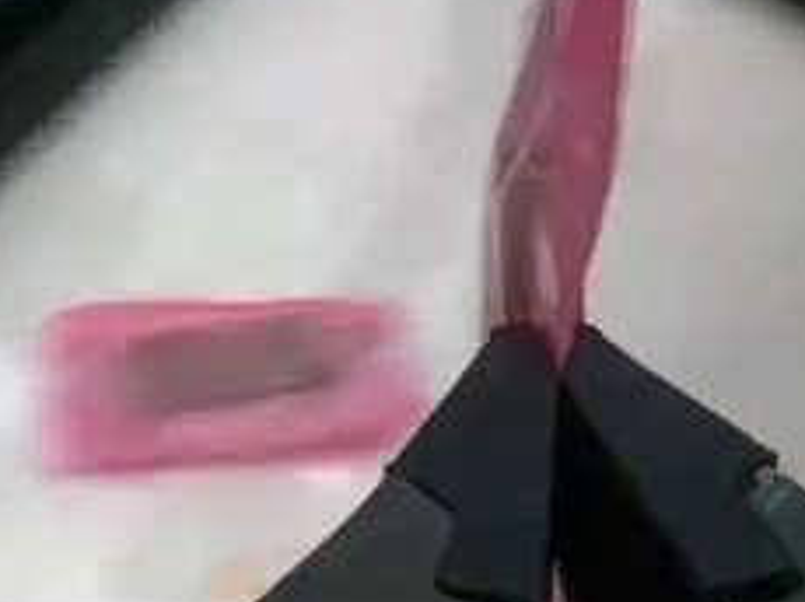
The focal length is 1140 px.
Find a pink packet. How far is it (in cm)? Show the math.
Location: (197, 383)
Edge pixels: (51, 389), (415, 376)
Apparent size = √((415 − 51)² + (389 − 376)²) = 364 px
Actual size ≈ 11.3 cm
Distance from the camera = focal length × actual size ÷ apparent size = 1140 × 11.3 ÷ 364 = 35.4 cm
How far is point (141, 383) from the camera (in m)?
0.342
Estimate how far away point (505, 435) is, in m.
0.081
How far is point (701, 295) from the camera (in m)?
0.436
